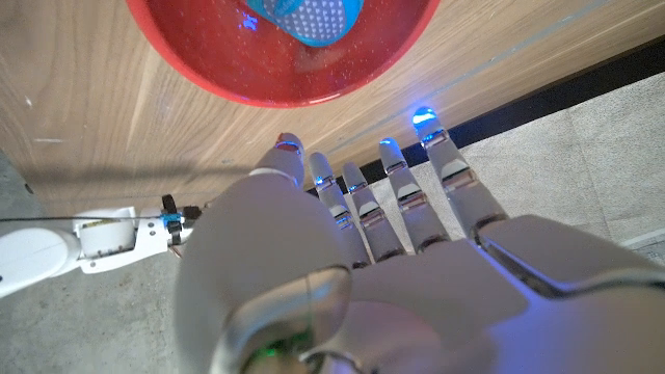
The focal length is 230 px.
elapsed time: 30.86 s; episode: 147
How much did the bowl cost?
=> Can't tell from the photo.
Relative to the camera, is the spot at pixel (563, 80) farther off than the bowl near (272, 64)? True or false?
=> true
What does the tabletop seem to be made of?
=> It seems to be made of wood or a wood-look laminate.
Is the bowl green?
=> No, the bowl is red.
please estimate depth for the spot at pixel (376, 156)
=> around 693 mm
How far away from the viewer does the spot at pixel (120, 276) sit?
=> around 684 mm
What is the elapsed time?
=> 30.86 s
